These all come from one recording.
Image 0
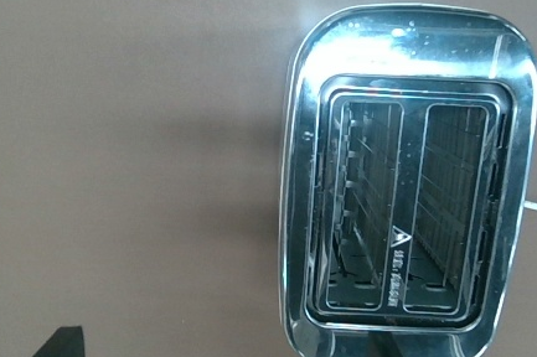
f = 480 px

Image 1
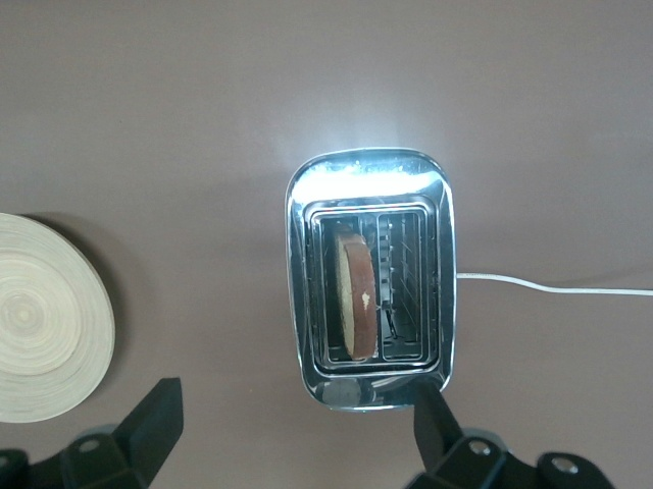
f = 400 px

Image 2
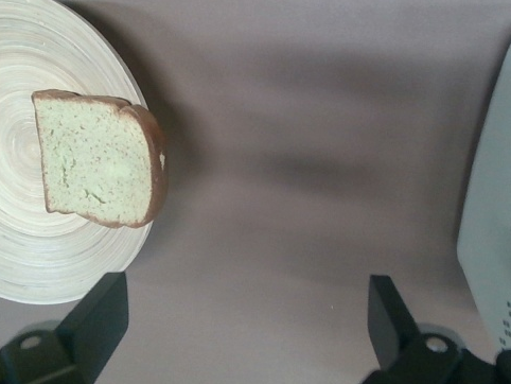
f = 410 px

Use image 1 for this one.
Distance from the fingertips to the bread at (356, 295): 15.2 cm.
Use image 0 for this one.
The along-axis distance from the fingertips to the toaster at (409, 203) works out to 14.5 cm.
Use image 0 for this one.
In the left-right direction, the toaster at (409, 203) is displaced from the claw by 10.7 cm right.
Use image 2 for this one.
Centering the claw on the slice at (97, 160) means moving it 15.7 cm left and 1.1 cm up.
